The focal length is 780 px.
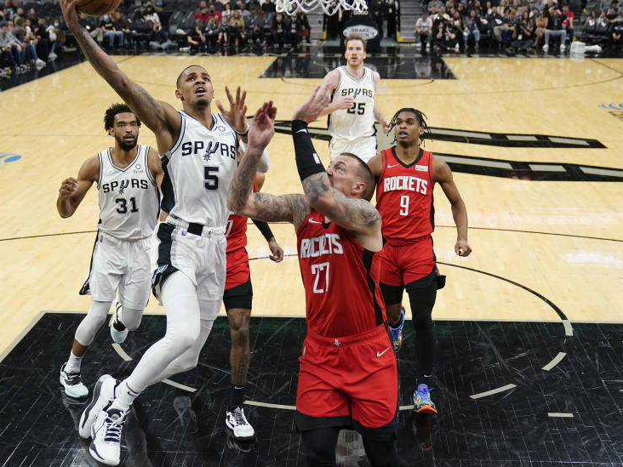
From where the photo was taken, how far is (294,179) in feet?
32.5

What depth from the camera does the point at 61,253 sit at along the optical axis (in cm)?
745

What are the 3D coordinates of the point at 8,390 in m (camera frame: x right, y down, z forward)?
(-1.94, 1.01, 5.00)

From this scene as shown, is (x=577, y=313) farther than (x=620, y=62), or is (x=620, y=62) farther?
(x=620, y=62)

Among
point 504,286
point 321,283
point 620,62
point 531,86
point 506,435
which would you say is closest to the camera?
point 321,283

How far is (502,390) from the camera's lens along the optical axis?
5.07 meters

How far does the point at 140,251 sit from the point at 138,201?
1.06 feet

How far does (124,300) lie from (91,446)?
991 millimetres

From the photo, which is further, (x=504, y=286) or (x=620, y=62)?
(x=620, y=62)

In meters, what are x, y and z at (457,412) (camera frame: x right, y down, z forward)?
(0.89, 1.09, 4.83)

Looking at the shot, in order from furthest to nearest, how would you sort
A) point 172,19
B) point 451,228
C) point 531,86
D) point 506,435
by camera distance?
point 172,19, point 531,86, point 451,228, point 506,435

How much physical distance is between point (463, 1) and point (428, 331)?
21926 millimetres

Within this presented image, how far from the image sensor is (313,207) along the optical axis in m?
3.36

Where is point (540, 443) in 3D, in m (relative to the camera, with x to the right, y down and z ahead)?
(1.30, 1.20, 4.52)

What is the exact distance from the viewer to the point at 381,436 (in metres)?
3.45

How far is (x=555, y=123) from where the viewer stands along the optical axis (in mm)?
13318

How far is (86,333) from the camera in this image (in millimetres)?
4824

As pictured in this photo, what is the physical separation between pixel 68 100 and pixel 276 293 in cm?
1040

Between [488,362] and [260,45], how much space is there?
20.8 m

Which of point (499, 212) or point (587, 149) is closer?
point (499, 212)

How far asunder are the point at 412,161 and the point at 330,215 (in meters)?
1.78

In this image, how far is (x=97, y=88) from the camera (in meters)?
17.0

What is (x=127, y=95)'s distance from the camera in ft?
13.1
